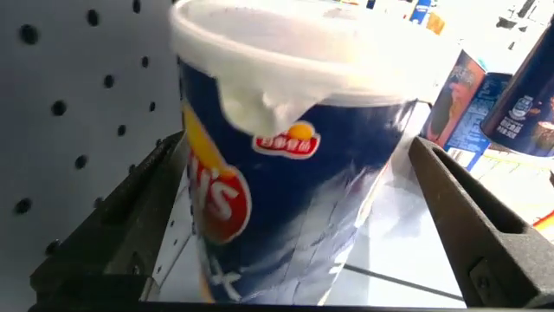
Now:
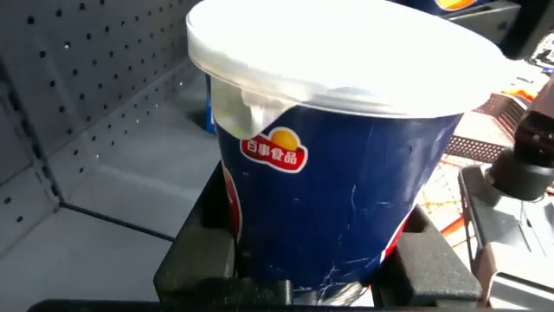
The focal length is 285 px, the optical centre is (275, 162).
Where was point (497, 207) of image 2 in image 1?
out of view
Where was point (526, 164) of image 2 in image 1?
out of view
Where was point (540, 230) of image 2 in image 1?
out of view
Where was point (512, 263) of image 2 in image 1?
out of view
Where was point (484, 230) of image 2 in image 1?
out of view
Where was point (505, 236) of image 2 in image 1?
out of view
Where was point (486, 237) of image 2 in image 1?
out of view
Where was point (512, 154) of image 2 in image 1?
out of view
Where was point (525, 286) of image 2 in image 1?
out of view
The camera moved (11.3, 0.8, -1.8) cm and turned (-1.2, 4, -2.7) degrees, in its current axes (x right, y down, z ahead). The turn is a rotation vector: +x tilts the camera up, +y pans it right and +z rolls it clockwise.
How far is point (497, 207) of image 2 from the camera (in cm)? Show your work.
In image 1: out of view, so can't triangulate
Depth by eye ≈ 52.8 cm
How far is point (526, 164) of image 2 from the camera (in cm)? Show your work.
In image 1: out of view, so can't triangulate
Depth by eye ≈ 50.4 cm
